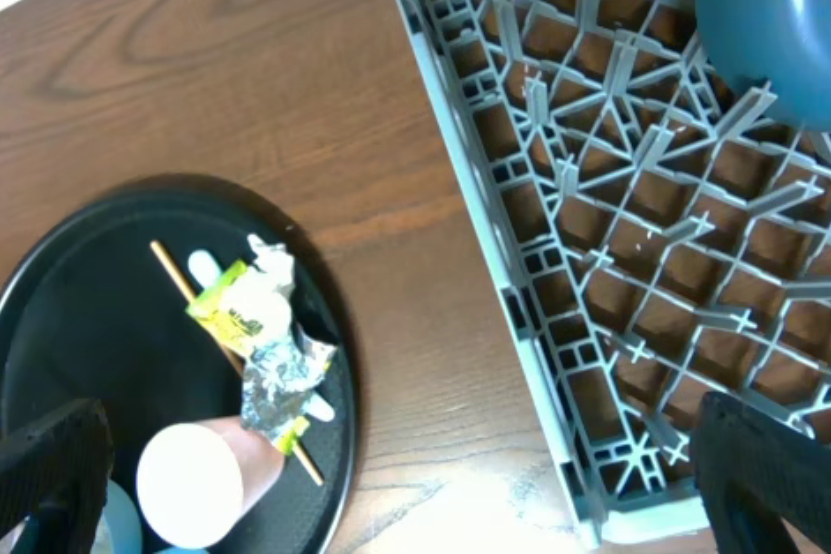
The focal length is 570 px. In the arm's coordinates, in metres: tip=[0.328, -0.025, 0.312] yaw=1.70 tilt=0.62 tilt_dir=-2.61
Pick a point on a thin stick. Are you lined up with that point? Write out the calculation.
Thin stick: pixel (156, 246)
Where the gripper would land, going straight down: (514, 354)
Error right in the image ~ -0.302 m
Error up in the image ~ 0.075 m
Image right, in the arm's axes = (cos(yaw), sin(yaw)) = (cos(1.70), sin(1.70)) = (-0.129, 0.992)
Image up, in the arm's axes = (-sin(yaw), cos(yaw)) = (-0.992, -0.129)
Move = error right * image right + error up * image up = -0.302 * (-0.129, 0.992) + 0.075 * (-0.992, -0.129) = (-0.035, -0.309) m
New position = tip + move = (0.328, -0.025) + (-0.035, -0.309) = (0.293, -0.334) m
Length of the move = sqrt((-0.035)**2 + (-0.309)**2) = 0.311 m
Lined up (within 0.02 m)? 0.311 >= 0.02, so no
